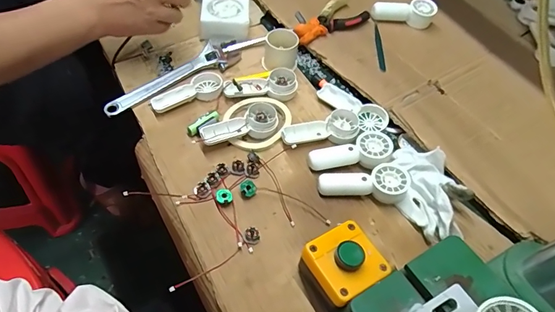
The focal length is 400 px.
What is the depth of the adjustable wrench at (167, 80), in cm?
62.4
